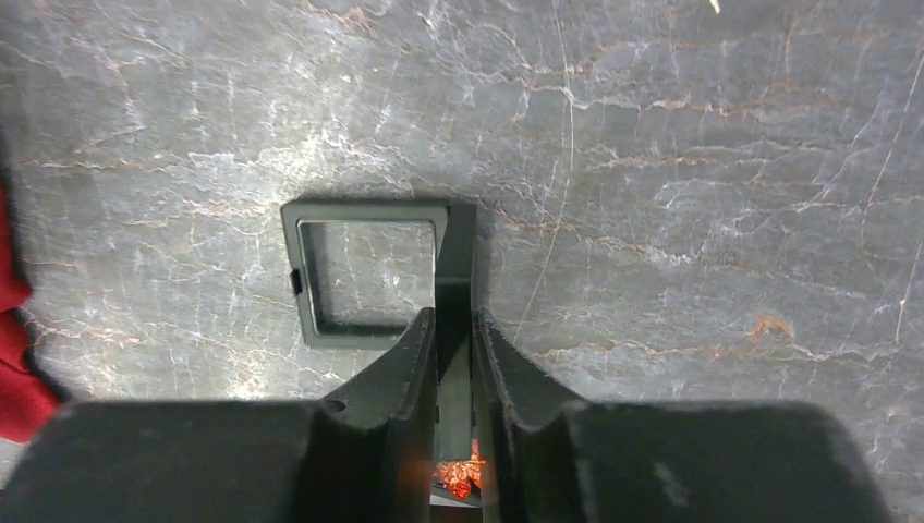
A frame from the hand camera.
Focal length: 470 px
[request] how far forward along the tool axis is the garment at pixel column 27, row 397 relative to the finger tips
In centimeters, please. Round it. Leave out the unit.
[reply] 2
[request] distance left right from fingers to the garment? In centimeters, please. Round it. Leave out the unit. Positive means right.
[reply] -22
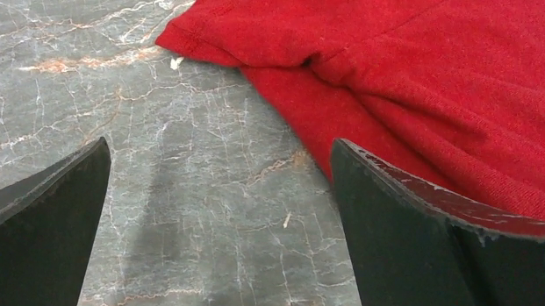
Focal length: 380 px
[request] how far forward along the tool axis is the red cloth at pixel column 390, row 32 relative to the finger tips
In centimeters, please. Round it. Leave out the unit.
[reply] 6
[request] distance left right from fingers to the red cloth? In centimeters, please. Round it. Leave out the unit. Use signs: + is right.
[reply] 8
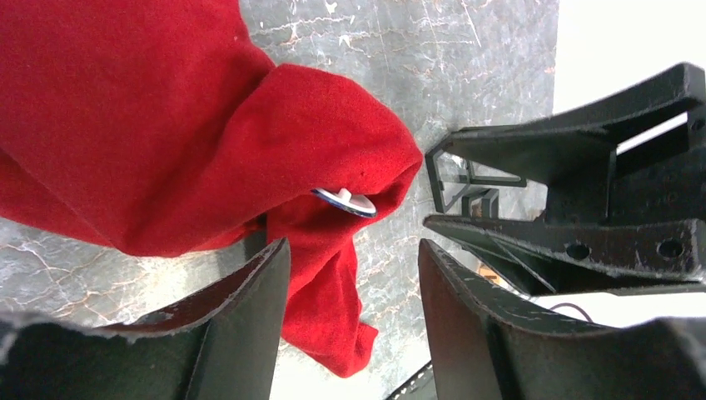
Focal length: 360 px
[request] how far forward along the tool axis is the garment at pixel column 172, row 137 relative to the finger tips
In centimeters, please. Round it. Leave out the unit.
[reply] 4
[request] distance left right from fingers to the garment? In centimeters, please. Round it. Leave out the unit. Count right as positive.
[reply] -8
